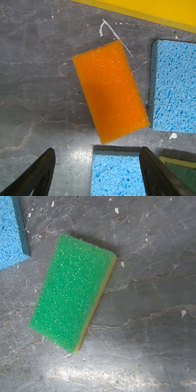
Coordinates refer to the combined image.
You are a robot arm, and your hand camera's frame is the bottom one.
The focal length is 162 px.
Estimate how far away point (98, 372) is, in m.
0.20
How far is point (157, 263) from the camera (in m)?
0.17
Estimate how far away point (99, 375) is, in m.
0.20
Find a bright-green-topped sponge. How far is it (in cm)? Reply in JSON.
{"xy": [72, 292], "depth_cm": 18.2}
